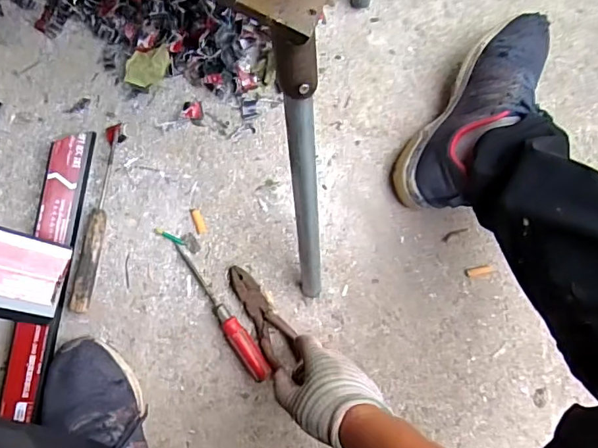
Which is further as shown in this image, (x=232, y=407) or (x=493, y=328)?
(x=493, y=328)

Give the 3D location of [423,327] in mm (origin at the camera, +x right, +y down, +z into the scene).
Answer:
(167, 140, 686)

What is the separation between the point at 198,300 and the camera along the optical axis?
625 mm

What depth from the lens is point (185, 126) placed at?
0.636 metres

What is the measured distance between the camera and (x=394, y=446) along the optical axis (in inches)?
15.69

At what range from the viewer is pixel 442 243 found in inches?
27.57

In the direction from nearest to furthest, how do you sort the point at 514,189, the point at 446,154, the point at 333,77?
1. the point at 514,189
2. the point at 446,154
3. the point at 333,77

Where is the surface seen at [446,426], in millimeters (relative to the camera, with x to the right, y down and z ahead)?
(195, 271, 682)

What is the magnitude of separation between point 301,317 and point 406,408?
0.188m

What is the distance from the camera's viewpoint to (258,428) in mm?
630

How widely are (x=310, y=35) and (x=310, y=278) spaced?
1.090 feet

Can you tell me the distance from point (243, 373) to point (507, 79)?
49.2cm

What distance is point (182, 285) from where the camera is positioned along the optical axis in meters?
0.622

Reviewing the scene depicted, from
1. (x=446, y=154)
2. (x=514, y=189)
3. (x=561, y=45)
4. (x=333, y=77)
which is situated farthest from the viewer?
(x=561, y=45)

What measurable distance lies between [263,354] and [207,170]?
0.817 feet

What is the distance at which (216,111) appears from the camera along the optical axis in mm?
650

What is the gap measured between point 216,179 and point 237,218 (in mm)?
58

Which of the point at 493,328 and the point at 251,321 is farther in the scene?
the point at 493,328

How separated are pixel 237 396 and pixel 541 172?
435 mm

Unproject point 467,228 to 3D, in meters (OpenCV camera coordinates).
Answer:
(0.230, 0.006, 0.707)

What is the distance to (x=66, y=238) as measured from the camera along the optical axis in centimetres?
58.5

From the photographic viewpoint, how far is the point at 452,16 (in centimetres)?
73.8
